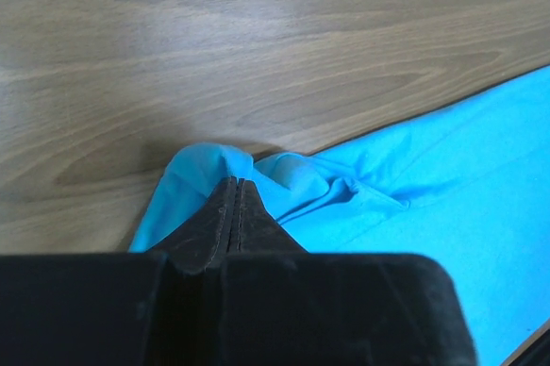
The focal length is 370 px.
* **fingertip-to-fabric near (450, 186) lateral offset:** 177mm to the right
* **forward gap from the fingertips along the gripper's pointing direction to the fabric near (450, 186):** 89mm
